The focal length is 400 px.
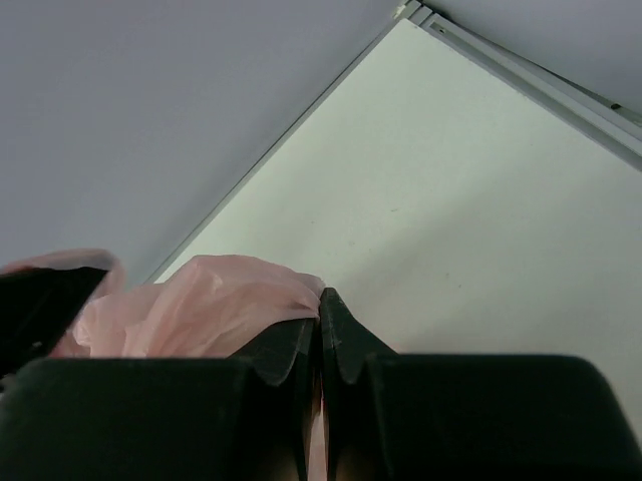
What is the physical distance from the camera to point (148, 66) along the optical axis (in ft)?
1.661

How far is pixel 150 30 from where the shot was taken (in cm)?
47.9

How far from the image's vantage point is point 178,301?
0.412ft

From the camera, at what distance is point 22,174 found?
0.539m

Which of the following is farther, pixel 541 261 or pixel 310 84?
pixel 310 84

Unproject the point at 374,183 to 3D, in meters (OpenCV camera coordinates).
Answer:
(0.070, -0.067, 0.484)

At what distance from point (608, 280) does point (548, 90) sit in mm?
195

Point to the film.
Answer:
(191, 306)

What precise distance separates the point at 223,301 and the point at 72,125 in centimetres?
52.5

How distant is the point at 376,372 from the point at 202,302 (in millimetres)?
100

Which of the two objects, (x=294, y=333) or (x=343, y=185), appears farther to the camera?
(x=343, y=185)

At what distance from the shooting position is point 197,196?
2.251ft

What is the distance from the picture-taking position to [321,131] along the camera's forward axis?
57.9 cm

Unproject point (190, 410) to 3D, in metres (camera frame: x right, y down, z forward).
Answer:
(-0.010, 0.013, 0.030)

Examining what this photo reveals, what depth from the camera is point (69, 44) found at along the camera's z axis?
45.4cm

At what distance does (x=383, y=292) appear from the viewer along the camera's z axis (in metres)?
0.426

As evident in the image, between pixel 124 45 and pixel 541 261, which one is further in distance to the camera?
pixel 124 45

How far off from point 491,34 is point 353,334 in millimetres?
504
